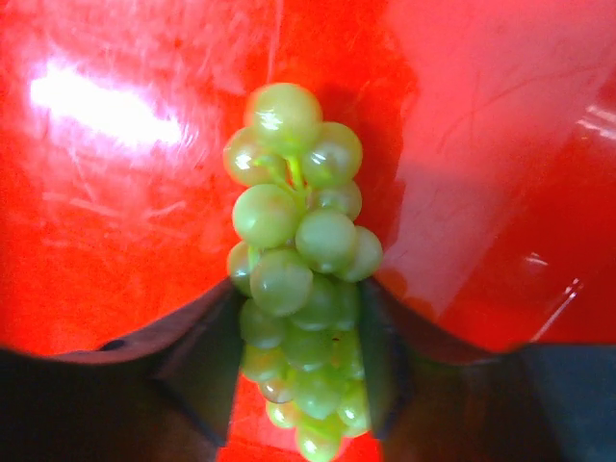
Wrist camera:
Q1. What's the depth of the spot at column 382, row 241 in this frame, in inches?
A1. About 5.6 inches.

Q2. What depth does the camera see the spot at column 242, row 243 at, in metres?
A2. The depth is 0.124 metres.

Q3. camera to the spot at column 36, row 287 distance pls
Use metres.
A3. 0.166 metres or so.

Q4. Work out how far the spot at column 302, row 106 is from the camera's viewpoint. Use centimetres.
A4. 9.8 centimetres.

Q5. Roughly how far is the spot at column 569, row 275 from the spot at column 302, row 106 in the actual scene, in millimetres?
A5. Around 124 millimetres.

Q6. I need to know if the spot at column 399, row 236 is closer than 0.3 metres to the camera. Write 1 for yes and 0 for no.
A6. 1

